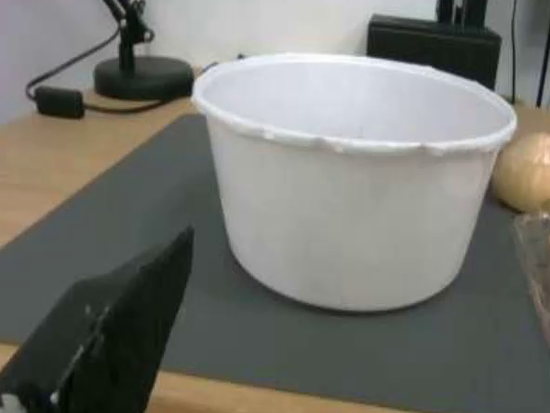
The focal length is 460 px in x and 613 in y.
**Question:** Which one's nearer, the surface at (353, 325) or the surface at (147, 185)?
**Answer:** Pretty sure it's the surface at (353, 325).

**Question:** Quick one: depth of the surface at (274, 169) (m)?
**Answer:** I'd estimate 0.264 meters.

**Question:** Camera distance of the surface at (339, 313) (m)?
**Answer:** About 0.290 meters.

